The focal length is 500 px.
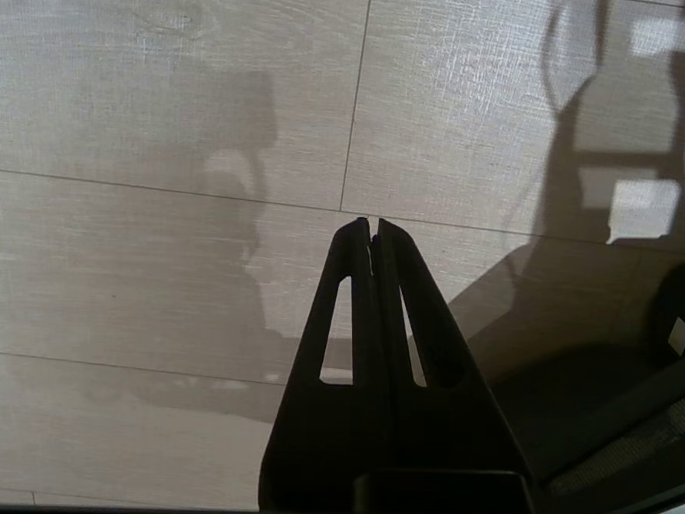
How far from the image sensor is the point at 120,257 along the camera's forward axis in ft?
1.521

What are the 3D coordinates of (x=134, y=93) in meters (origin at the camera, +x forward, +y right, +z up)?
(0.405, -0.171, 0.135)

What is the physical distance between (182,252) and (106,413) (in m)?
0.219

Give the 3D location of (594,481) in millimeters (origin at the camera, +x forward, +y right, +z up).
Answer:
(298, 149, -133)

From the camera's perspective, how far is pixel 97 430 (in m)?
0.546

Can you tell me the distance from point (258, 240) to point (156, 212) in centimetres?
9.6

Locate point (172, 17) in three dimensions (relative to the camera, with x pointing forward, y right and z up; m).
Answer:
(0.383, -0.132, 0.186)

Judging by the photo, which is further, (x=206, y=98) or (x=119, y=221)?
(x=119, y=221)

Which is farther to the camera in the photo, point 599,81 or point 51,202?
point 51,202

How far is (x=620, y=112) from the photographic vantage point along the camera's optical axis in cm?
41.8

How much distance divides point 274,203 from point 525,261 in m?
0.240

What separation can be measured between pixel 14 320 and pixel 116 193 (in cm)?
18.4

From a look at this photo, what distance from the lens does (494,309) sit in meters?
0.492

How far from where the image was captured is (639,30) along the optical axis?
392 millimetres

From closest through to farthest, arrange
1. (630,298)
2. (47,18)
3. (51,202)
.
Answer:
(47,18) < (51,202) < (630,298)

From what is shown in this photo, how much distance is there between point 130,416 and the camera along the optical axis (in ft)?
1.767

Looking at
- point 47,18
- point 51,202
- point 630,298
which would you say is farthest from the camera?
point 630,298

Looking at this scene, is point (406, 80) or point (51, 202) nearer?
point (406, 80)

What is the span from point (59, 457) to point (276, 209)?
0.398 metres

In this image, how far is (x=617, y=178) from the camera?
1.447 ft

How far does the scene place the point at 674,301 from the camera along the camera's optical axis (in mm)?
452

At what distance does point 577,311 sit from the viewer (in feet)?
1.621

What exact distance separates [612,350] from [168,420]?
1.546ft
